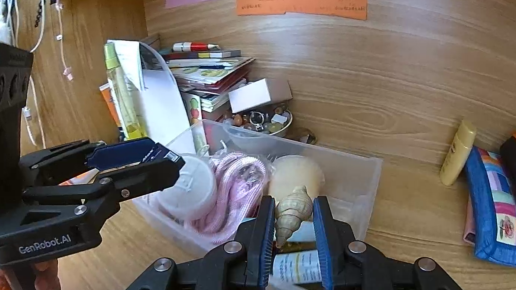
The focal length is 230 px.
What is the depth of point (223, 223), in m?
0.22
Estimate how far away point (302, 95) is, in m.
0.37
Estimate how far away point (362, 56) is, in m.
0.30
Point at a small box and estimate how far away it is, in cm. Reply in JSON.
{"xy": [267, 90], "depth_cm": 30.9}
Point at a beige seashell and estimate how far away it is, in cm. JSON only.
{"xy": [294, 209], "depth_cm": 11.4}
